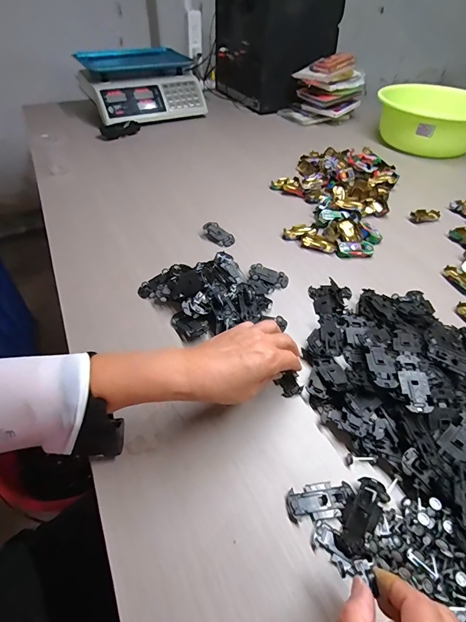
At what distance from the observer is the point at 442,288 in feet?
1.773

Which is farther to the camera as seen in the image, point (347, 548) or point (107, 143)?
point (107, 143)

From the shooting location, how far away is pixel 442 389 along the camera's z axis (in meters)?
0.364

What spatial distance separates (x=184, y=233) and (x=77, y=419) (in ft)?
3.073

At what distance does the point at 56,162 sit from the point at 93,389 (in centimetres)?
69.7

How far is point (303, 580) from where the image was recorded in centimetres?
27.9

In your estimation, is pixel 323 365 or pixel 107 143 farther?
pixel 107 143

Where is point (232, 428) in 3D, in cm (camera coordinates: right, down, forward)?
(-0.1, 12.9, 37.2)

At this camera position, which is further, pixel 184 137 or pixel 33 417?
pixel 184 137

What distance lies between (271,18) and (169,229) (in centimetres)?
66.9

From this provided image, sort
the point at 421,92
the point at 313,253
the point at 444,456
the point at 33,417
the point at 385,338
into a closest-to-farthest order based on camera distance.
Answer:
the point at 33,417, the point at 444,456, the point at 385,338, the point at 313,253, the point at 421,92

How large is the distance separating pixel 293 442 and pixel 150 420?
0.157m

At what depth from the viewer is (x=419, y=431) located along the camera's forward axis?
34.8 centimetres

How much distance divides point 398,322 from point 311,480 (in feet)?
0.810

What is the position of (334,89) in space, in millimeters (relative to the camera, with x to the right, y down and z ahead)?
(302, -663, 1010)

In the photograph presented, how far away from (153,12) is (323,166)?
48.11 inches

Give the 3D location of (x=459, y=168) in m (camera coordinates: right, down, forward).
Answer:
(0.622, -0.393, 0.930)

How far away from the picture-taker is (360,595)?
23.0 cm

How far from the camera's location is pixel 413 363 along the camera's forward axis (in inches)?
15.08

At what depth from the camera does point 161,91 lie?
3.384 ft

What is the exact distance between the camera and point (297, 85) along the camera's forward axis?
1125mm

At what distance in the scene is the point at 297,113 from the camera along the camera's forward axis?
110.8 centimetres

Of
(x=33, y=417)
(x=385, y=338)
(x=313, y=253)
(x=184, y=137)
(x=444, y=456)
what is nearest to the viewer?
(x=33, y=417)
